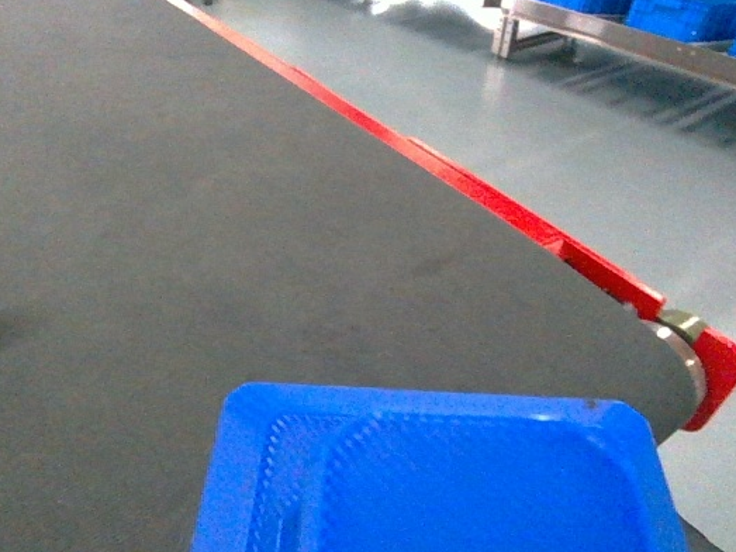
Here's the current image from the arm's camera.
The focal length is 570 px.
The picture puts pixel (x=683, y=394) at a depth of 41.2 cm.
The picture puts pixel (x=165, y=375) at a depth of 37.3 cm.
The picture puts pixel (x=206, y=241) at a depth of 49.3 cm.
